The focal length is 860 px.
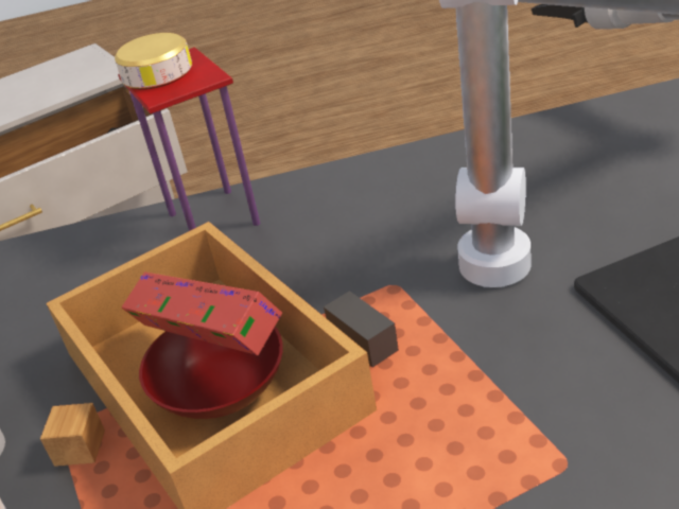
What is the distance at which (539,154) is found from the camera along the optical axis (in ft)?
3.693

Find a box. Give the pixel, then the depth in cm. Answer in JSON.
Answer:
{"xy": [204, 311], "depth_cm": 79.3}

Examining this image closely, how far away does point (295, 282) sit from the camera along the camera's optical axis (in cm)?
98.4

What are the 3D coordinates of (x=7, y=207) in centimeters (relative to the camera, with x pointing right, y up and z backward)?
(-62.3, 8.9, -159.2)

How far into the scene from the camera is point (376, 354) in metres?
0.849

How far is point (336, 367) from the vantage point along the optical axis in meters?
0.755

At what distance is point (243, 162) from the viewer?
103.6cm

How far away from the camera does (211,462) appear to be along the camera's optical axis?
0.707 meters

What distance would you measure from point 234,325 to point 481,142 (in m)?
0.297

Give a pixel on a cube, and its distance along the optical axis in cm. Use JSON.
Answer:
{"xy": [72, 434], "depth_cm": 78.4}

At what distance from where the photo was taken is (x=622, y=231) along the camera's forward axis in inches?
38.23

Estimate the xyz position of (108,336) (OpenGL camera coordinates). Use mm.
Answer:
(-257, -92, -947)

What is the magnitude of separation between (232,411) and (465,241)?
32.1 centimetres

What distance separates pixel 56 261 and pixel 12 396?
0.789ft

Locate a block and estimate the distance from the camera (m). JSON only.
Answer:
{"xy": [364, 327], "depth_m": 0.849}

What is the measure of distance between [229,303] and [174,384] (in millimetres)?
136

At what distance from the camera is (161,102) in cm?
94.1
